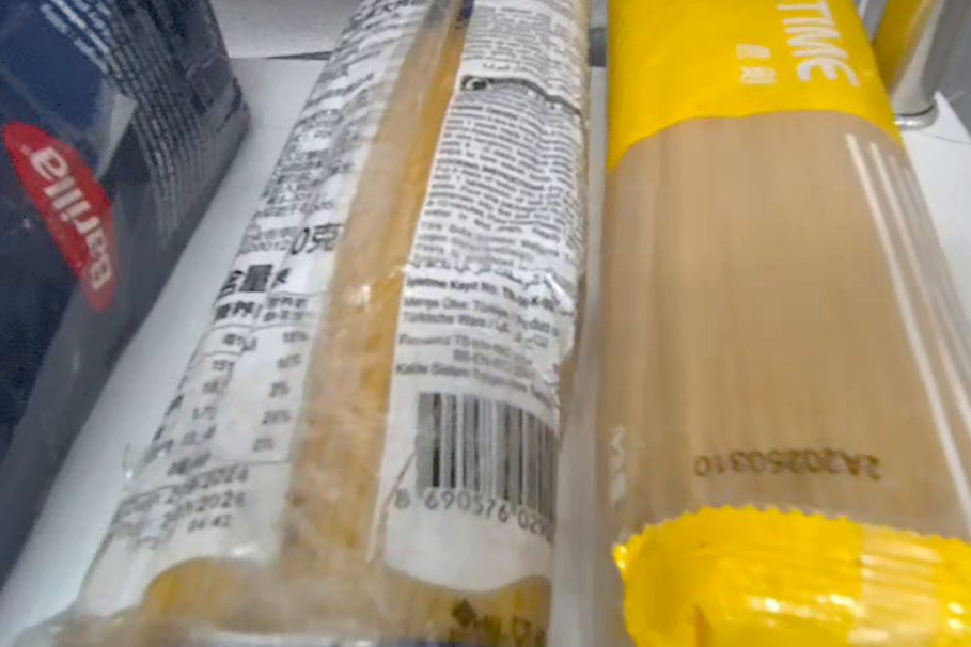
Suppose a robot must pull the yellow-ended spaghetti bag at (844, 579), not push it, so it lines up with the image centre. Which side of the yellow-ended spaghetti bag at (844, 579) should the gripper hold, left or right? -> Left.
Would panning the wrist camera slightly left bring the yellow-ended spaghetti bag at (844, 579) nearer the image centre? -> No.
